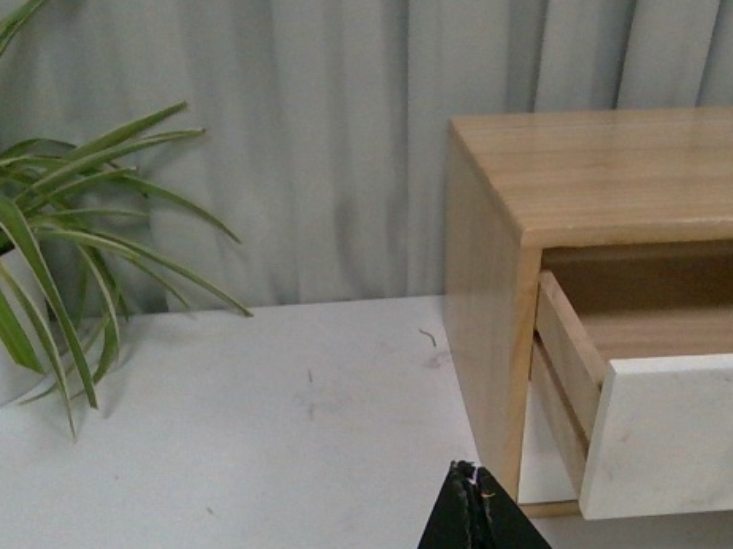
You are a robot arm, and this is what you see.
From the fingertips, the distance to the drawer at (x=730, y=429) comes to 205 mm.
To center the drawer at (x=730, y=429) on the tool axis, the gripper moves 130 mm to the right and 95 mm down.
